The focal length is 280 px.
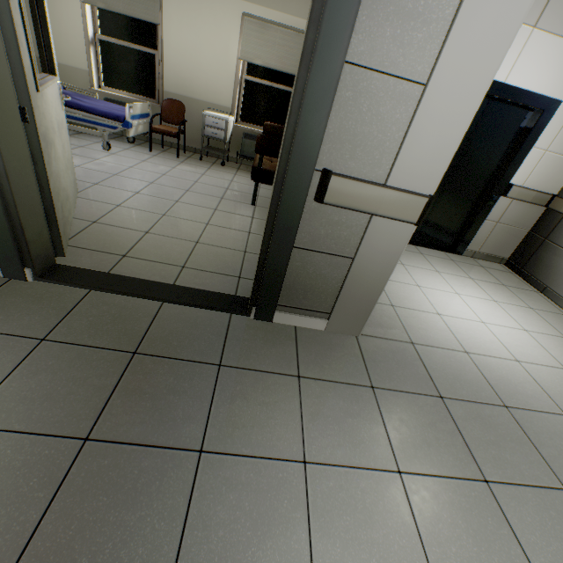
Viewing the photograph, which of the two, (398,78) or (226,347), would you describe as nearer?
(398,78)

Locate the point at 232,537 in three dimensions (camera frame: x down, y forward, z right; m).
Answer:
(0.99, 1.08, -0.19)

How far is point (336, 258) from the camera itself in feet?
6.17

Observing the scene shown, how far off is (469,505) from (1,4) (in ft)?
11.1

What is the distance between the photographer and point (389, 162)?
1.55 m

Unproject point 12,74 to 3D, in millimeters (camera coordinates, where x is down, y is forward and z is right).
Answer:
(-1136, 1543, -1473)

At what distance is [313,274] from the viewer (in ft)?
6.41

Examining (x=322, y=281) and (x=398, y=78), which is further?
(x=322, y=281)

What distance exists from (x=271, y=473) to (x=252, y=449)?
0.14 meters

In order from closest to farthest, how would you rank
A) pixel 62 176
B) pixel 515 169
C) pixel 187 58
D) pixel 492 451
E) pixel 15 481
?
pixel 15 481 → pixel 492 451 → pixel 62 176 → pixel 515 169 → pixel 187 58

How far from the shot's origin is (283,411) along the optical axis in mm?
1569

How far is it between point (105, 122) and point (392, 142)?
16.0 ft

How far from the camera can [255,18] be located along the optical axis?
4883mm

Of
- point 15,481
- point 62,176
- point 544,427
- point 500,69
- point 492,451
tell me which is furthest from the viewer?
point 500,69

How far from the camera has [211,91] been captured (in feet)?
18.1

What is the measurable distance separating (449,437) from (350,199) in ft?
4.99

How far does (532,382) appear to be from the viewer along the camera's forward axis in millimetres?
2268

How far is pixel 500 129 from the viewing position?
3613mm

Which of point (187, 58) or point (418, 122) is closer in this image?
point (418, 122)

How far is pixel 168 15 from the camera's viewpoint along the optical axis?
16.1 ft

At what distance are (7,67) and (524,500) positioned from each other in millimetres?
3499

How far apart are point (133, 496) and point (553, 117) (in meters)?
5.38

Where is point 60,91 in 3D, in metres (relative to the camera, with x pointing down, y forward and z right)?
(-1.73, 2.56, -2.01)
